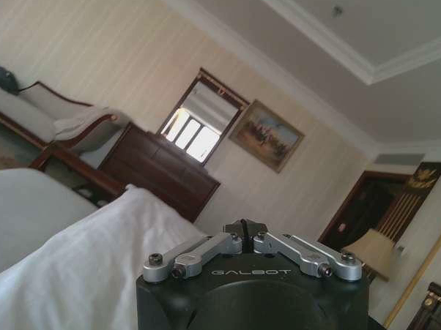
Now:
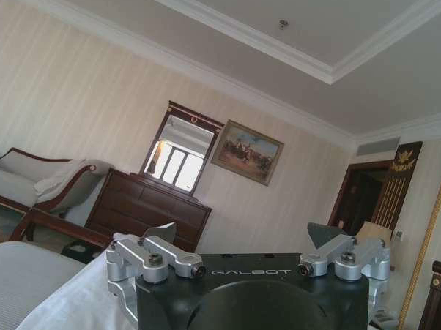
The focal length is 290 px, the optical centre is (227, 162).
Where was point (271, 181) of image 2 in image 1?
[283, 169]
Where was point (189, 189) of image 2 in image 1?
[201, 159]
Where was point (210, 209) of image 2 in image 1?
[218, 183]
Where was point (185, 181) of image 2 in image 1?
[197, 152]
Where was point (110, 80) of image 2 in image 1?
[146, 34]
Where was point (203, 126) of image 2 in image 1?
[228, 101]
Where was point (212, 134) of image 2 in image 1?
[236, 110]
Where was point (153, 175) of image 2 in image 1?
[167, 138]
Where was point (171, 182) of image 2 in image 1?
[182, 149]
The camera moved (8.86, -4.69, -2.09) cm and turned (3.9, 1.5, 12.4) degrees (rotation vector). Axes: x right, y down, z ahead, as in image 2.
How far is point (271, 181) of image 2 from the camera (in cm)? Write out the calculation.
In image 1: (283, 169)
Lens distortion: small
With the camera's turn undone = (283, 169) rotated by (-3.9, -1.5, -12.4) degrees = (278, 177)
Disparity in x = 278 - 271 = 7 px, too small to triangulate
Depth by eye ≈ 379.1 cm
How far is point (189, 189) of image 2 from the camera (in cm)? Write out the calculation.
In image 1: (201, 159)
Lens distortion: small
With the camera's turn undone = (201, 159) rotated by (-3.9, -1.5, -12.4) degrees = (195, 185)
Disparity in x = 195 - 189 = 6 px, too small to triangulate
Depth by eye ≈ 358.4 cm
